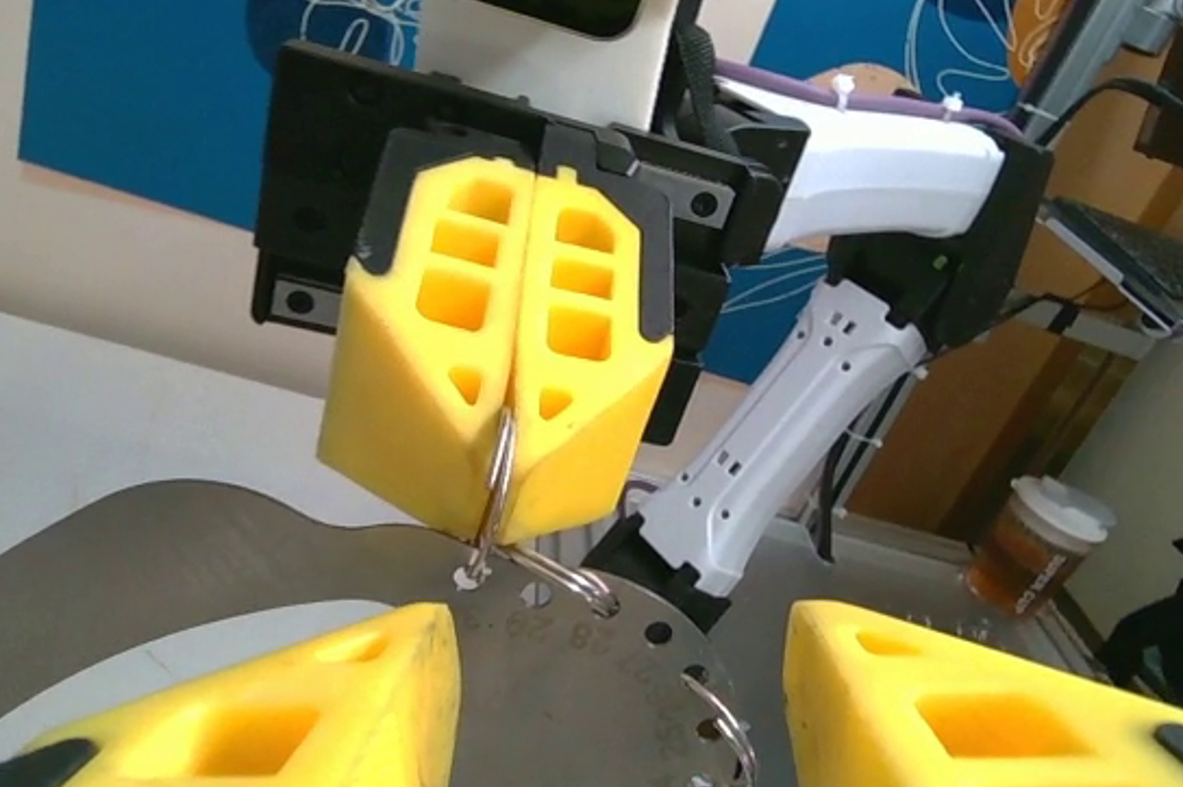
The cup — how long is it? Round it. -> Roughly 15 cm at its longest.
